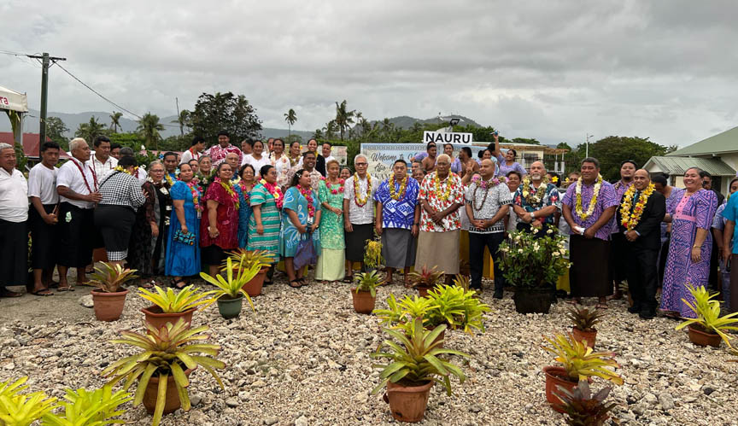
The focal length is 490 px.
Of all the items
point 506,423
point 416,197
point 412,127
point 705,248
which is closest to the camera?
point 506,423

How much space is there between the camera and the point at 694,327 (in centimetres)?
505

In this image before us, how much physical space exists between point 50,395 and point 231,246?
3162 millimetres

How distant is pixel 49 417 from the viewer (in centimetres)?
254

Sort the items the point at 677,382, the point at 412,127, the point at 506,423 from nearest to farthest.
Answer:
the point at 506,423 → the point at 677,382 → the point at 412,127

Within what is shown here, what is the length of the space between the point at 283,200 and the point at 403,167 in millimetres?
1781

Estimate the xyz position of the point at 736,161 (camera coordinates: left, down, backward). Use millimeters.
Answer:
(-19782, -2757, -26109)

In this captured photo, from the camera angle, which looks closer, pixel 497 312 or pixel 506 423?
pixel 506 423

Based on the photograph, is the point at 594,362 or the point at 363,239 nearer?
the point at 594,362

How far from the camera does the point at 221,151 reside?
339 inches

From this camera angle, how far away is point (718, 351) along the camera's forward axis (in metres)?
4.85

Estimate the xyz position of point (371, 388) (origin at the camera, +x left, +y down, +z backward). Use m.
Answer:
(-0.02, 1.39, -3.85)

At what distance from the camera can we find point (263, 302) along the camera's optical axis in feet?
20.0

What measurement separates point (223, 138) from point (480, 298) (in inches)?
203

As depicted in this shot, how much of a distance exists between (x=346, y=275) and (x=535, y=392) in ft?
13.1

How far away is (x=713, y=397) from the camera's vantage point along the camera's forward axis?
3871 mm

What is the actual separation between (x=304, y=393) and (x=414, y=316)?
3.74 ft

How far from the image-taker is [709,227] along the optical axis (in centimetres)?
555

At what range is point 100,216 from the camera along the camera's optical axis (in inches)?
230

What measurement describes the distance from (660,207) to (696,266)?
78cm

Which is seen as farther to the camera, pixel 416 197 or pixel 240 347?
pixel 416 197

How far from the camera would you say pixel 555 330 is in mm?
5309

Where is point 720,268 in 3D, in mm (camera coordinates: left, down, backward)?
(-4594, 726, -6344)
